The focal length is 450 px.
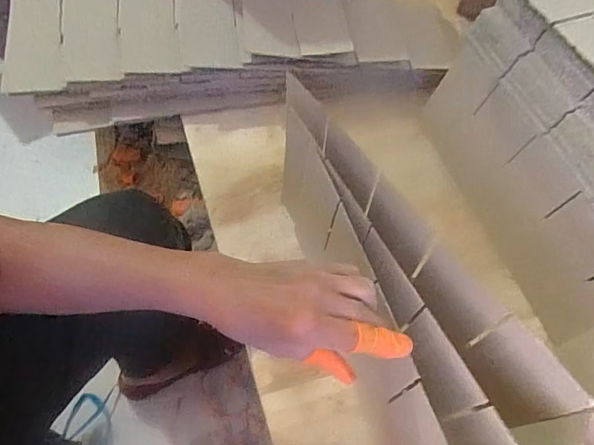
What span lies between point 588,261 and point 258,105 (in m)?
0.483

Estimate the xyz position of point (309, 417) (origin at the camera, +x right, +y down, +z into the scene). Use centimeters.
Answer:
(1.4, 21.6, 47.6)

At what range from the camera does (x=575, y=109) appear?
0.451m

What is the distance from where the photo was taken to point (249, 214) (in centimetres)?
61.0

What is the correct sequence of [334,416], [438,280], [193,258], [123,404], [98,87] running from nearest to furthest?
[193,258], [438,280], [334,416], [98,87], [123,404]

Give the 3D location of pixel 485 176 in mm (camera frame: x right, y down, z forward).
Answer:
(255, -61, 617)

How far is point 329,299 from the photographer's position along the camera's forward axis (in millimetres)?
312

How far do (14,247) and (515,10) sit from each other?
536mm

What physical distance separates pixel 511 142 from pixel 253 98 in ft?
1.197

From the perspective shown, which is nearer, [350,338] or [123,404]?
[350,338]

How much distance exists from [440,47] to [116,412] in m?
0.896

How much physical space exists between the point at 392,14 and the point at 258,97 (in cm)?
31.3

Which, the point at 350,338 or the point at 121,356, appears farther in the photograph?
the point at 121,356

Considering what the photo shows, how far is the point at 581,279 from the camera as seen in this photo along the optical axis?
1.660 feet

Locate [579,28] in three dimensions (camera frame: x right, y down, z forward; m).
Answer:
(0.271, -0.185, 0.451)

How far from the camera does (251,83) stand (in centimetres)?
67.4

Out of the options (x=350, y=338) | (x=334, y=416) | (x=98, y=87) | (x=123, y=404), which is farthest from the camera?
(x=123, y=404)

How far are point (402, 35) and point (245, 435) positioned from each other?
771 millimetres

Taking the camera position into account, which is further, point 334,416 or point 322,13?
point 322,13

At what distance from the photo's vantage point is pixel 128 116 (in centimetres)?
65.1

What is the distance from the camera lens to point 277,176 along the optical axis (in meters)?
0.631

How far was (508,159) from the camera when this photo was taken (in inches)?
22.59

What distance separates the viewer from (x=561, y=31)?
0.456 m
